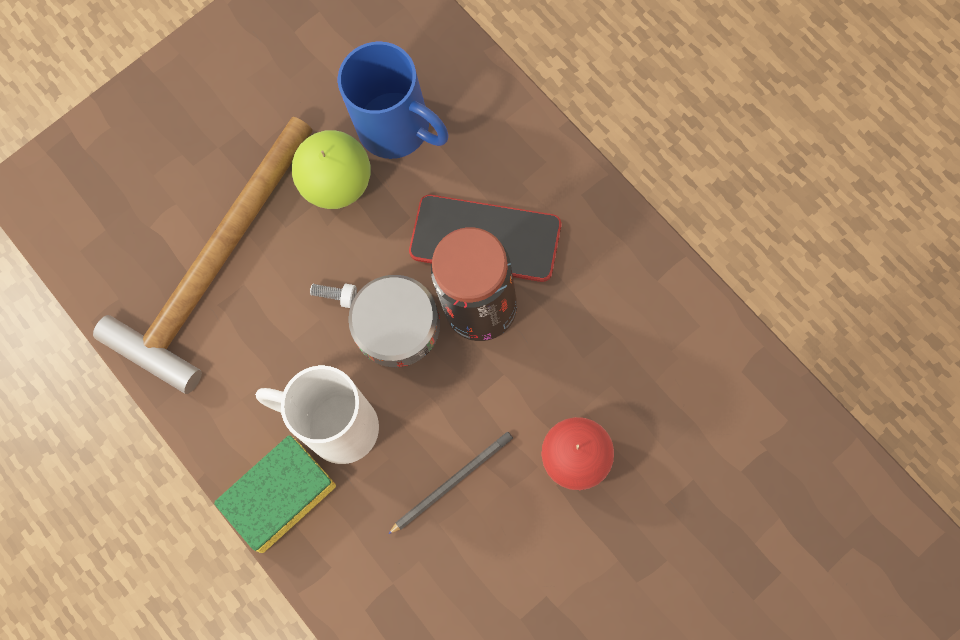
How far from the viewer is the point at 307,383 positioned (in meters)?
1.127

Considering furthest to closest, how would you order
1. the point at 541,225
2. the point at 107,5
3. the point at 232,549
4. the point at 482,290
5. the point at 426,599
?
the point at 107,5 → the point at 232,549 → the point at 541,225 → the point at 426,599 → the point at 482,290

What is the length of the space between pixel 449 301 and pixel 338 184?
0.620 ft

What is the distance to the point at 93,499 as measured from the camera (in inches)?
76.31

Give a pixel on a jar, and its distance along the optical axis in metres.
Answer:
(474, 283), 1.079 metres

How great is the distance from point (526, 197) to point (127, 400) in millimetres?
977

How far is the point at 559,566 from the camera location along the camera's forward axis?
115.0 centimetres

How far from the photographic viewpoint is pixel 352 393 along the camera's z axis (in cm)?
118.3

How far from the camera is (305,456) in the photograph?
3.816 ft

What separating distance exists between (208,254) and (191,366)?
0.112 metres

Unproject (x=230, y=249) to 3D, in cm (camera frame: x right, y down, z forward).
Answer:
(-24.6, -7.0, 124.0)

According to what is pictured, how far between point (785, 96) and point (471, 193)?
0.956 metres

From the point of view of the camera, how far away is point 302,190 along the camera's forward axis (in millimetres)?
1216

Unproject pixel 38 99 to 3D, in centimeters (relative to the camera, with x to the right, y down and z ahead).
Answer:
(-74.9, -37.4, 213.1)

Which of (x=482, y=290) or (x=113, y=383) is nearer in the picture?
(x=482, y=290)

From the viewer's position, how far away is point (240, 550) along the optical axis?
1.901 meters

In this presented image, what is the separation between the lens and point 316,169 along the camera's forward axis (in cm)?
119.8

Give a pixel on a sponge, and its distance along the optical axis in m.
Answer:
(274, 494), 1.156 m

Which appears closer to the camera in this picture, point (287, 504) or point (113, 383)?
point (287, 504)
